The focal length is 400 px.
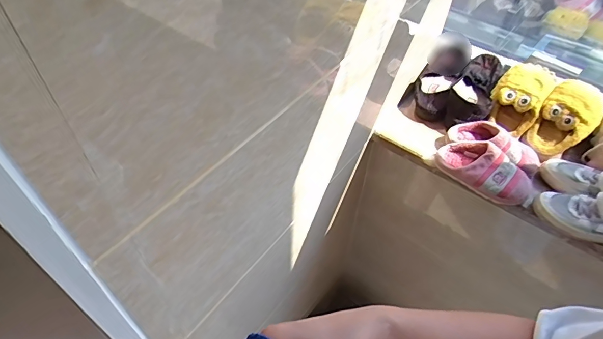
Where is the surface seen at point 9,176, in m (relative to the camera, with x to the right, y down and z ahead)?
(-0.186, 0.005, 0.253)

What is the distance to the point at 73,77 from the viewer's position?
26.2cm

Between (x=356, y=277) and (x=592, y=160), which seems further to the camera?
(x=356, y=277)

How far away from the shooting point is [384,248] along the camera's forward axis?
3.772ft

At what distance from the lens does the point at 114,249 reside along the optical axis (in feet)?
1.23

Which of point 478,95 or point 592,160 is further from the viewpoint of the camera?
point 478,95

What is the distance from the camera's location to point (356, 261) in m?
1.22

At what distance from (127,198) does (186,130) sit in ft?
0.27

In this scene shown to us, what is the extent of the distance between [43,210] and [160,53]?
5.72 inches

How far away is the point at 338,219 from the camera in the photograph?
112.3cm

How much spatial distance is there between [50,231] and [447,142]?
72.7cm

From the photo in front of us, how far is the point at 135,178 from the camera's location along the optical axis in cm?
35.1

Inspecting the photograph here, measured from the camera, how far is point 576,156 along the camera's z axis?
77.8 centimetres

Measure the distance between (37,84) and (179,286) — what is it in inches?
13.15

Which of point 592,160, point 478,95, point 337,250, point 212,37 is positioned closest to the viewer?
point 212,37

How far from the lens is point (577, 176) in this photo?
2.435ft

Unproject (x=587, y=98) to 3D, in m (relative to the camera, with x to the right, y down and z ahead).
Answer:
(0.593, -0.147, 0.822)

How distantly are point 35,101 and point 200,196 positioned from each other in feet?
0.71

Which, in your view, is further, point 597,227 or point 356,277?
point 356,277

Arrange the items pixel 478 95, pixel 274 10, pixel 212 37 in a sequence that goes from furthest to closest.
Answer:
pixel 478 95, pixel 274 10, pixel 212 37

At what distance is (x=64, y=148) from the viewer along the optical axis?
0.28 metres

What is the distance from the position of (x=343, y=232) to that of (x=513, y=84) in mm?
580

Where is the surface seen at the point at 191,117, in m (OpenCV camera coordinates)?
(-0.103, -0.049, 0.370)
